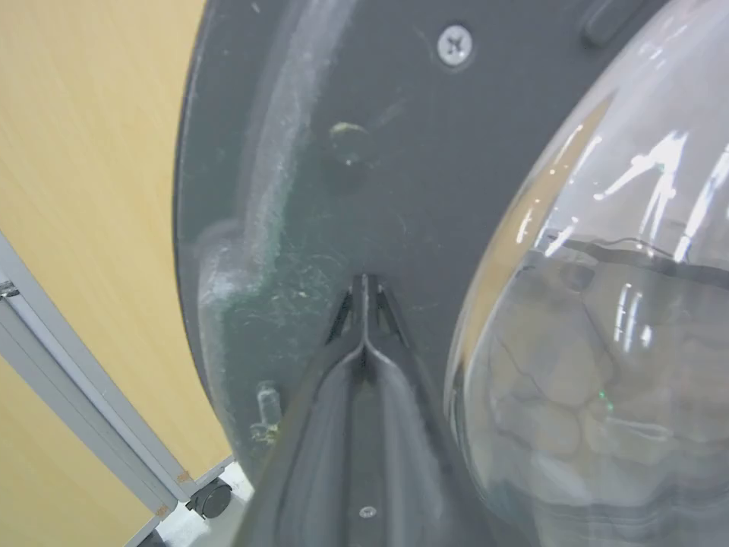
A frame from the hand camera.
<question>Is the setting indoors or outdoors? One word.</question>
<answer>Indoors</answer>
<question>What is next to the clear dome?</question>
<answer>a dark grey panel with screws</answer>
<question>What's the camera depth reading for the grey metal bar located at (4, 309)? Use m.</question>
<answer>About 0.335 meters.</answer>
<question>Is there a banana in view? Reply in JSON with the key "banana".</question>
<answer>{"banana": false}</answer>
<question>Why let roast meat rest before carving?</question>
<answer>Resting helps the meat hold on to its juices when it is cut.</answer>
